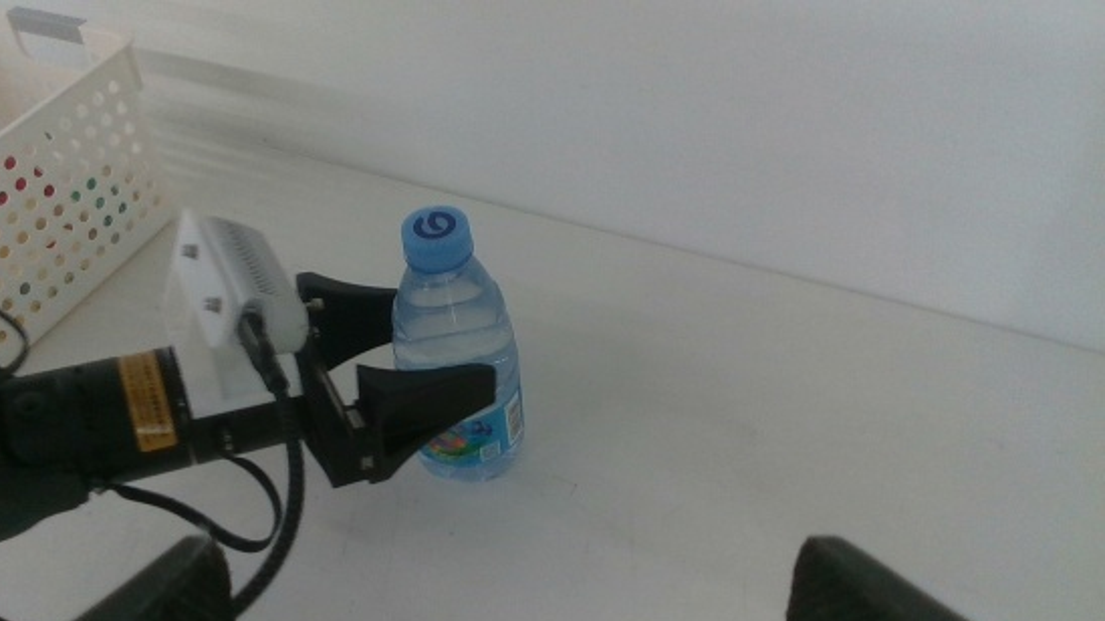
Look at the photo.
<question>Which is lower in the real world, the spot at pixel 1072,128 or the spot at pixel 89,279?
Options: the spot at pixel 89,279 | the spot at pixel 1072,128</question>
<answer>the spot at pixel 89,279</answer>
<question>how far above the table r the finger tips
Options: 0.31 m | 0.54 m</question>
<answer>0.31 m</answer>
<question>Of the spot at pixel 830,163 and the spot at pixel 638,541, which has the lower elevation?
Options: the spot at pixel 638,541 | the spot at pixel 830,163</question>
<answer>the spot at pixel 638,541</answer>
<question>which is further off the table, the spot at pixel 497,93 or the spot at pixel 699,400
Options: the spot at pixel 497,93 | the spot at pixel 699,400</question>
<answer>the spot at pixel 497,93</answer>
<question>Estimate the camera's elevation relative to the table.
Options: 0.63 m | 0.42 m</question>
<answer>0.42 m</answer>
